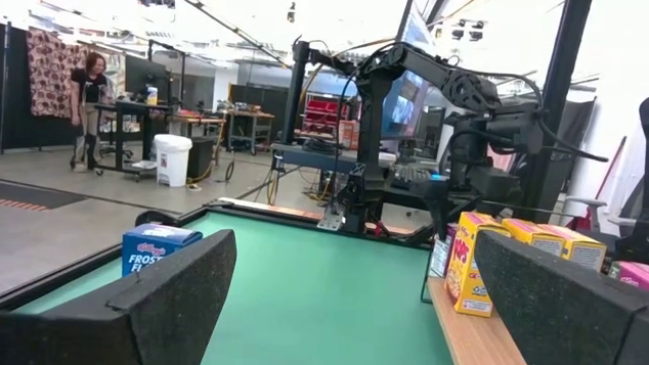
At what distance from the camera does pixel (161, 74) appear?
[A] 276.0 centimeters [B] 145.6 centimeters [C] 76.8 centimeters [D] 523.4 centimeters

D

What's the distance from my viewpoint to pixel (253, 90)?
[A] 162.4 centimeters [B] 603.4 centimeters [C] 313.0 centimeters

B

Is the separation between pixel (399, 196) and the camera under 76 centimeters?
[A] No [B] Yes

A

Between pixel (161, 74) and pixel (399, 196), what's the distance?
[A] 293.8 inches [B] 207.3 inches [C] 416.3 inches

B

